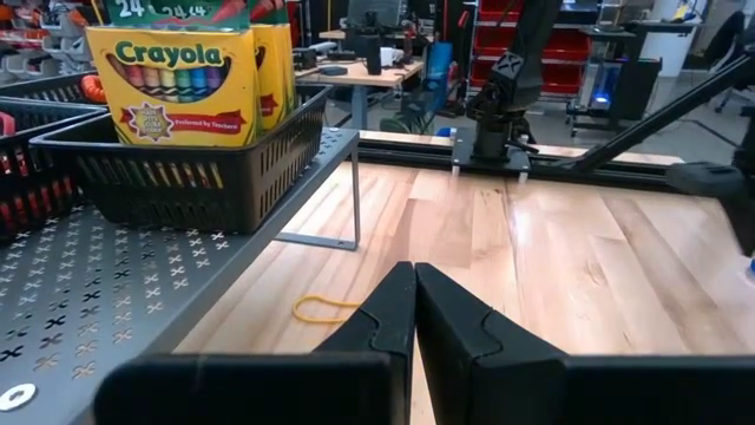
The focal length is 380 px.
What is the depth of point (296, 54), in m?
2.04
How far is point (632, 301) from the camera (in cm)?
36.5
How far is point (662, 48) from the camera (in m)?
3.35
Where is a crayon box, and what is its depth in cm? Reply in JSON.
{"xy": [177, 74], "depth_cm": 18.9}
